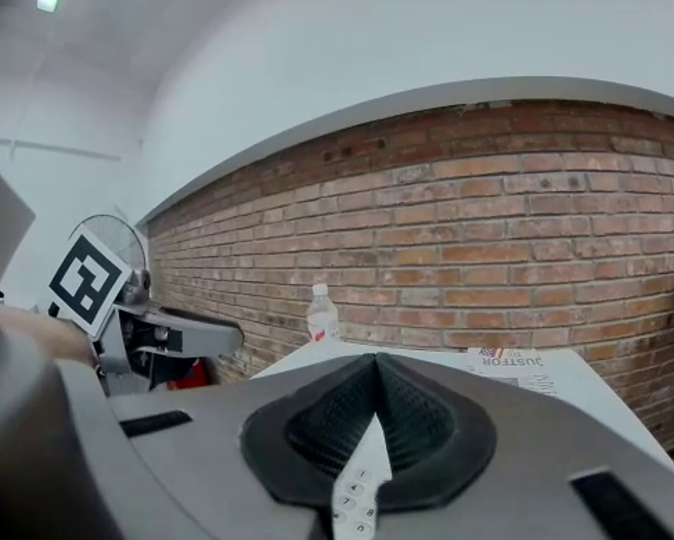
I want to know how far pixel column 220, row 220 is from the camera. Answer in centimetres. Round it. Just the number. 103
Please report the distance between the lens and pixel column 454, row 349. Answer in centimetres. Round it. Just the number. 52
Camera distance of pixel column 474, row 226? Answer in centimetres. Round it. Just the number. 46
